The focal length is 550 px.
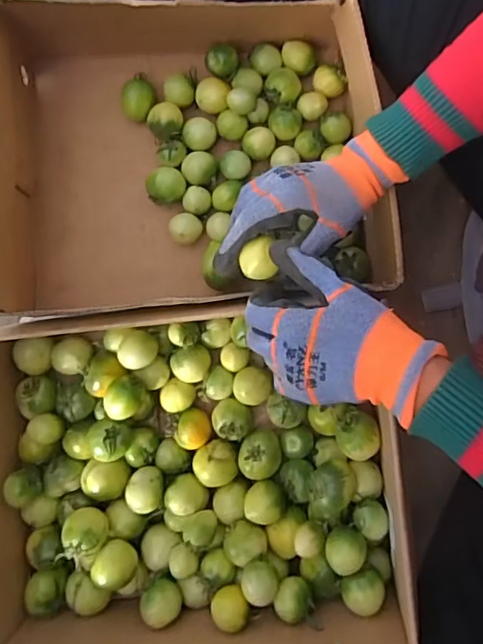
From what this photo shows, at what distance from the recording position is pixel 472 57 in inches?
14.52

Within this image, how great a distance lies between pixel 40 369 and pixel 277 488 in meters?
0.246

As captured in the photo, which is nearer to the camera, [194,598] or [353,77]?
[353,77]

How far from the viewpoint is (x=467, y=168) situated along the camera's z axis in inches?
20.21

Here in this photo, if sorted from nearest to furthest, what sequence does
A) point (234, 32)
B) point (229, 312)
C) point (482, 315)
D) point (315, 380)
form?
point (315, 380), point (229, 312), point (234, 32), point (482, 315)

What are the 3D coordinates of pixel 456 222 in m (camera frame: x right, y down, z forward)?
(0.236, -0.109, 0.568)

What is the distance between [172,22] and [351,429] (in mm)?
400

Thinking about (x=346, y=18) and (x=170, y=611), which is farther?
(x=170, y=611)

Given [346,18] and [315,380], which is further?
[346,18]

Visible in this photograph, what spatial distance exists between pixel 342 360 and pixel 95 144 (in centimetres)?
34.7

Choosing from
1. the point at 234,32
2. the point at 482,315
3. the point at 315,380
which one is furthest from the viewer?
the point at 482,315

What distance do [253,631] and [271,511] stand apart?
87 millimetres

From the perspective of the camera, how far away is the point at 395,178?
0.423 metres

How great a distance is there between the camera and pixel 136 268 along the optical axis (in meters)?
0.572

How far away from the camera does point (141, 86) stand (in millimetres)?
528

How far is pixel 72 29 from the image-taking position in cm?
48.7

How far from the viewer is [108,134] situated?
1.814 feet

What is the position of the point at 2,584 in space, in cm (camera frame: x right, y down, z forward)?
(-20.1, 21.5, 55.8)

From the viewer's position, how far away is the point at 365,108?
1.576ft

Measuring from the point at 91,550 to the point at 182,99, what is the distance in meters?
0.414

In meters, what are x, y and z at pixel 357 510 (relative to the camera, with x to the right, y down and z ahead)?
(0.105, 0.156, 0.511)

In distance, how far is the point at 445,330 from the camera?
0.596 m

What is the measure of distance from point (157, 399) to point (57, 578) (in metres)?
0.181
